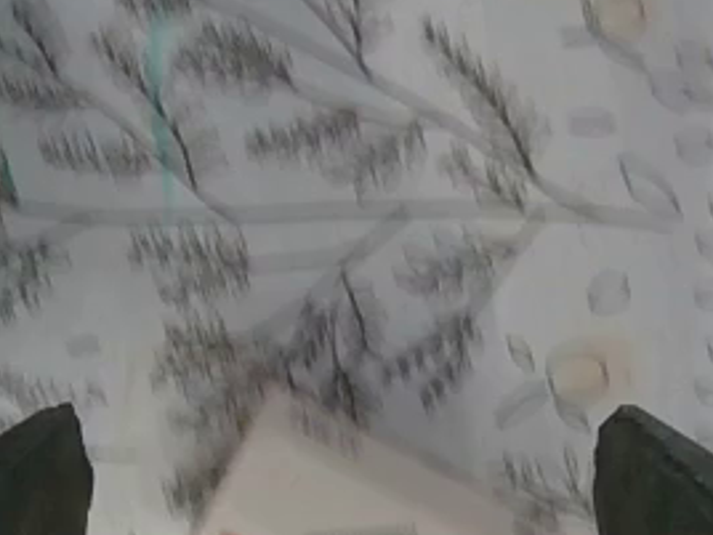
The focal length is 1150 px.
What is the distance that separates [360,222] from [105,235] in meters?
0.04

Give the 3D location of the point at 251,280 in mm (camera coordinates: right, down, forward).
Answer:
(-16, 2, 178)

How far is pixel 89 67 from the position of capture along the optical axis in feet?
0.56

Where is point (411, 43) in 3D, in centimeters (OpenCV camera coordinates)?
(0.8, -3.2, 16.8)

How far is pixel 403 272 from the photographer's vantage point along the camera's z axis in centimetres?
17.7

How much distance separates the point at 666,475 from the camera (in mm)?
115

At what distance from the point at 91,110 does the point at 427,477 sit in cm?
7.6

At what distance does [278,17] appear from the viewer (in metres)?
0.17

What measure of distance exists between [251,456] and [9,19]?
7.3cm

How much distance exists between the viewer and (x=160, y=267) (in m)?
0.18

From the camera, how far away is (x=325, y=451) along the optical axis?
0.558 feet

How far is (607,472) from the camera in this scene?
0.464ft

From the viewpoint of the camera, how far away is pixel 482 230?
0.574 feet

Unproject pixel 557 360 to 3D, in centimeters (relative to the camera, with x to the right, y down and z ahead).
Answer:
(3.1, 1.5, 18.0)

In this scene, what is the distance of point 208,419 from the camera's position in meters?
0.18

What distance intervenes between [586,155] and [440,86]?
0.95 inches

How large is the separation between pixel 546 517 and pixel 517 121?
65mm

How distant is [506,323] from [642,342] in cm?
2.1
